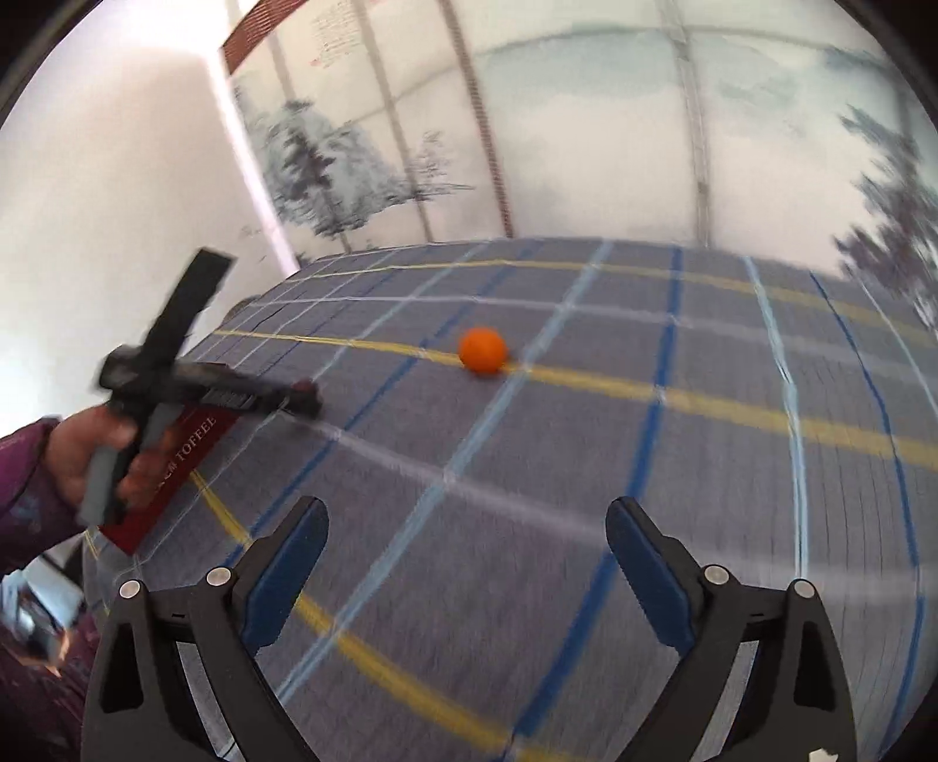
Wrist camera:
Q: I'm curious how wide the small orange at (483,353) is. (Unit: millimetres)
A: 38 millimetres or so.
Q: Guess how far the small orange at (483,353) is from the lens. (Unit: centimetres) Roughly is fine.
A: About 27 centimetres.
